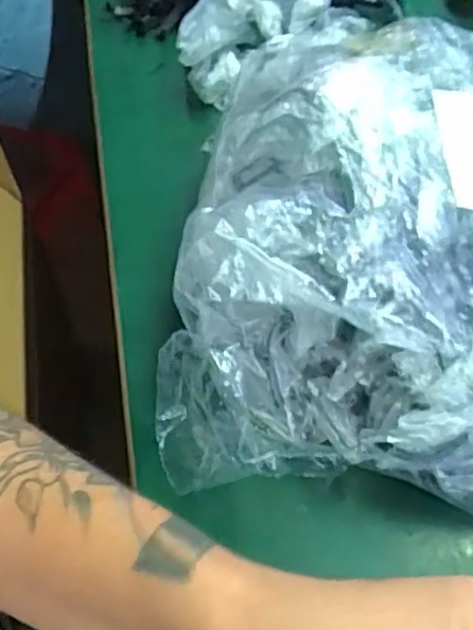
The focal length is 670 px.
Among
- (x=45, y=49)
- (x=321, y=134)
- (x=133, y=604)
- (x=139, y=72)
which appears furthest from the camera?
(x=45, y=49)

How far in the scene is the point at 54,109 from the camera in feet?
2.74

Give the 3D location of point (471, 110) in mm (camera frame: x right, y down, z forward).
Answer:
(126, -110, 367)

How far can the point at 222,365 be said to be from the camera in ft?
1.17

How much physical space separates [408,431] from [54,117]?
688mm

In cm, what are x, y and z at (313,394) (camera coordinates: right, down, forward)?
(4.3, 4.4, 38.1)

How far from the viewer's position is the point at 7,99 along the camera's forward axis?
32.43 inches

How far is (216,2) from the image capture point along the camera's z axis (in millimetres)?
533

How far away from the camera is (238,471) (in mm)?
366

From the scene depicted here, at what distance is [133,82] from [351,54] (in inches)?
10.33

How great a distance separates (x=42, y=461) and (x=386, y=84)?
0.27 m

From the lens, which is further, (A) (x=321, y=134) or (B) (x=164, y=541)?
(A) (x=321, y=134)

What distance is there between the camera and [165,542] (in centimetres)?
25.2

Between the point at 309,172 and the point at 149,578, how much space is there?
0.22 meters

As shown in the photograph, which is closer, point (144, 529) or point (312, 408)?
point (144, 529)

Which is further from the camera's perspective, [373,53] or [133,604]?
[373,53]

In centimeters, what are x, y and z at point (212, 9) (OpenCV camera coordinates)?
(-1.9, -24.3, 52.6)

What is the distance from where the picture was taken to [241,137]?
0.38 m

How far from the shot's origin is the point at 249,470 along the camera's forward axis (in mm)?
364

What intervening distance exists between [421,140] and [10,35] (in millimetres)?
628

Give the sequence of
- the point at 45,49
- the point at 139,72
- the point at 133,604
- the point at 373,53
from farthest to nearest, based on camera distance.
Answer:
the point at 45,49 > the point at 139,72 > the point at 373,53 > the point at 133,604

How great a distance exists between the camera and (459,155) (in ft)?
1.16

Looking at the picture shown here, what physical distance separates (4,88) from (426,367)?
673 mm
